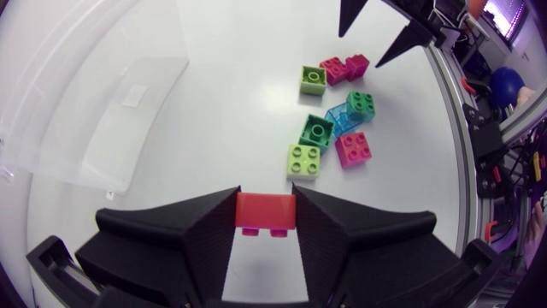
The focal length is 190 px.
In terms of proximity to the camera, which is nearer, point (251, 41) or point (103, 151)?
point (103, 151)

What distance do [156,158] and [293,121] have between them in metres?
0.174

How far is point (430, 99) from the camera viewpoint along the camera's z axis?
0.242 meters

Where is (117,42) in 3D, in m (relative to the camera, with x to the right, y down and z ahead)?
(-0.189, -0.124, 0.170)

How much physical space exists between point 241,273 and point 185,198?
0.100 m

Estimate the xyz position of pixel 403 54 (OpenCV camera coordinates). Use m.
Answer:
(0.276, -0.170, 0.286)

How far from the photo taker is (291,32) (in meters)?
0.302

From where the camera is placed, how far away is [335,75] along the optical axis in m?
0.233

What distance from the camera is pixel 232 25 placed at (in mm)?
316

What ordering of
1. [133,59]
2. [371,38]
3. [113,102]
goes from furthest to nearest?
1. [371,38]
2. [113,102]
3. [133,59]

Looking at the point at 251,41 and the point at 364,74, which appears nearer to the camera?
the point at 364,74

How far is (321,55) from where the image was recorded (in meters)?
0.276

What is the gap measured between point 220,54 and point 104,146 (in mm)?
234

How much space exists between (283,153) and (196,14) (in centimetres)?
36.2

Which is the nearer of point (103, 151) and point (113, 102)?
point (103, 151)

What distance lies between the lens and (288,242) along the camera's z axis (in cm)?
17.3

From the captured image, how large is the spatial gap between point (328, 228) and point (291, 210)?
43 millimetres

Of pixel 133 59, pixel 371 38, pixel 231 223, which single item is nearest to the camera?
pixel 231 223

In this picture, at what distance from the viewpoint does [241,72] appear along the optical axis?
0.262 m

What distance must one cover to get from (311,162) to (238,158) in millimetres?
79

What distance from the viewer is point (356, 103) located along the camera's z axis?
0.694 ft

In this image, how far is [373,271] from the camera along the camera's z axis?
3.5 centimetres

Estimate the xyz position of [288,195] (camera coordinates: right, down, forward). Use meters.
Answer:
(0.012, 0.029, 0.098)
